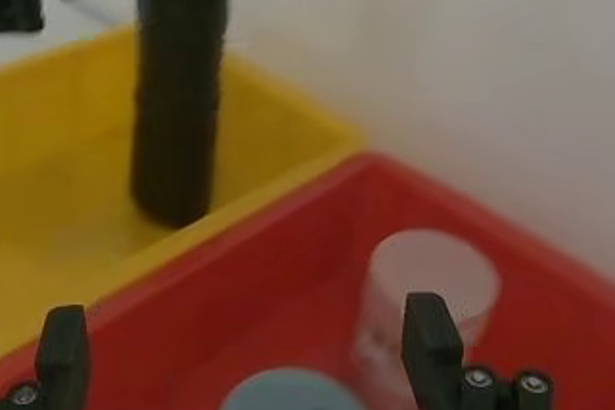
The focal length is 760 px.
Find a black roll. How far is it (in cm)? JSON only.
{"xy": [181, 69], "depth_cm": 34.8}
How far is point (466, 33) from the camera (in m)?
0.39
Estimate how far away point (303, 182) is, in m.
0.35
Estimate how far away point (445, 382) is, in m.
0.15
